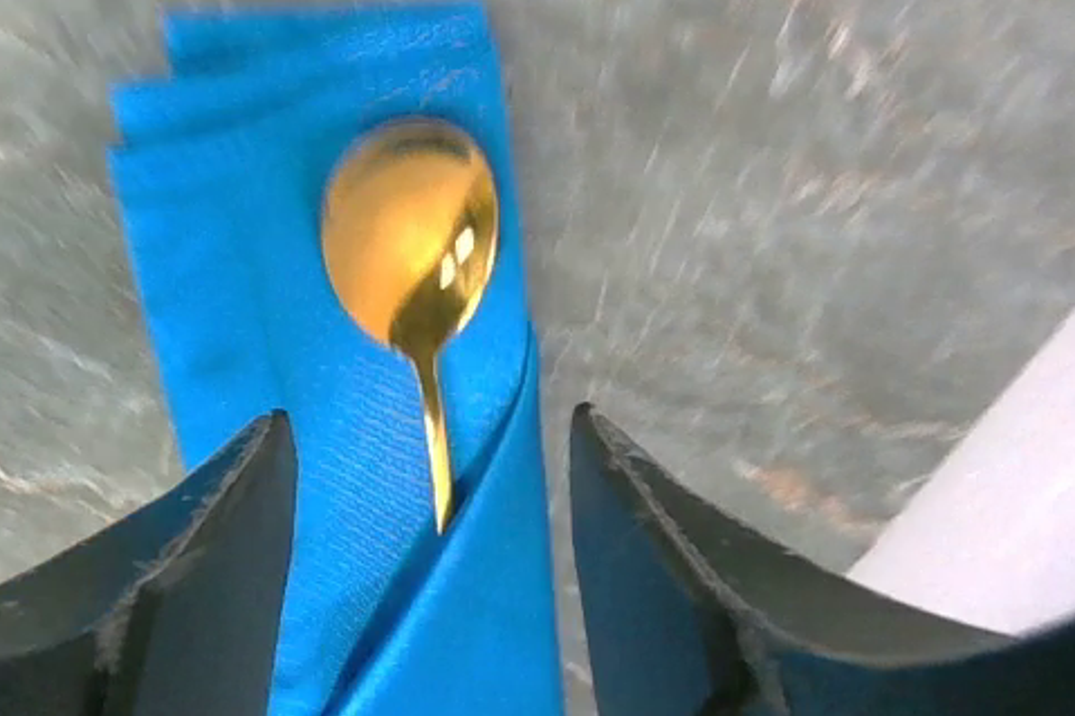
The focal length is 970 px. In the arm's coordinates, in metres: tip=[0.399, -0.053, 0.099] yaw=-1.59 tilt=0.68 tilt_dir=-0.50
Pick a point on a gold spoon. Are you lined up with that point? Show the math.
Gold spoon: at (411, 243)
Going straight down, the gripper lands at: (328, 319)
Gap right in the picture: about 0.017 m
Gap up in the picture: about 0.017 m
Picture right, in the arm's axes = (cos(yaw), sin(yaw)) = (cos(-1.59), sin(-1.59)) = (-0.019, -1.000)
Picture up, in the arm's axes = (-sin(yaw), cos(yaw)) = (1.000, -0.019)
Move = gap right * picture right + gap up * picture up = 0.017 * (-0.019, -1.000) + 0.017 * (1.000, -0.019) = (0.017, -0.017) m
Target = tip + move = (0.399, -0.053) + (0.017, -0.017) = (0.416, -0.070) m
Length of the move = sqrt(0.017^2 + (-0.017)^2) = 0.024 m
Lined up (within 0.02 m)? 0.024 >= 0.02, so no
